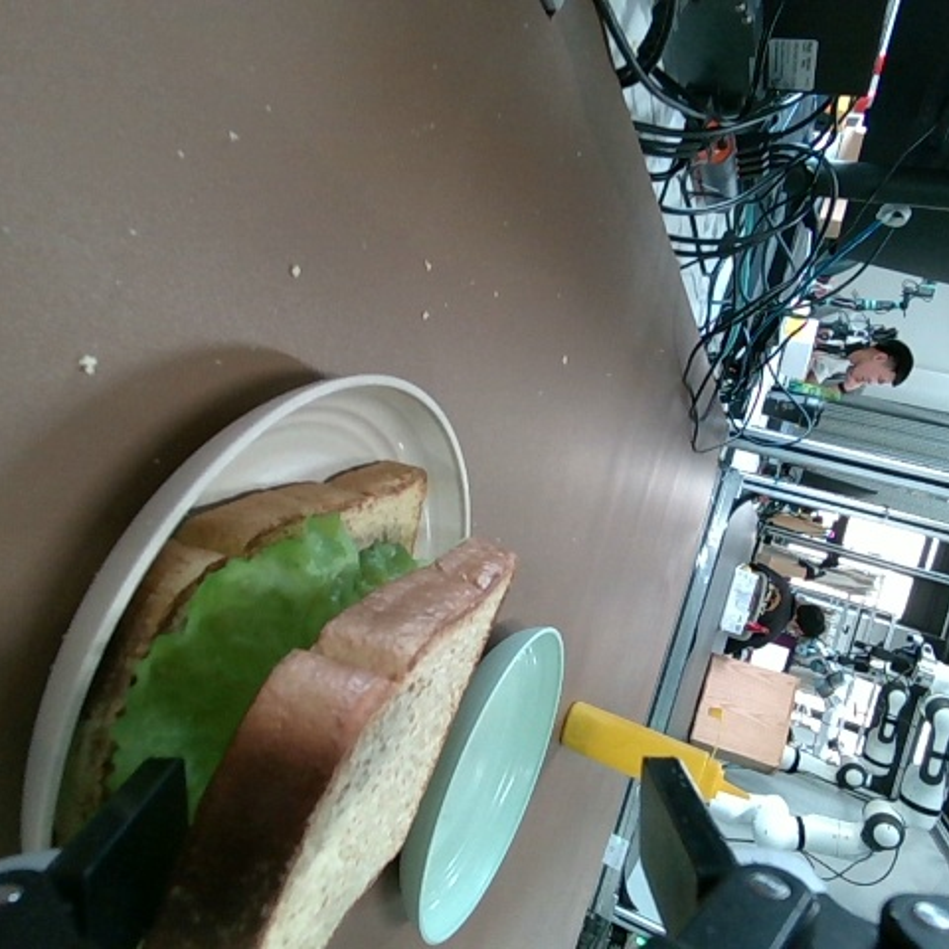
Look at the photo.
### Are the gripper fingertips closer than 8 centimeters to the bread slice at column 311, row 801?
Yes

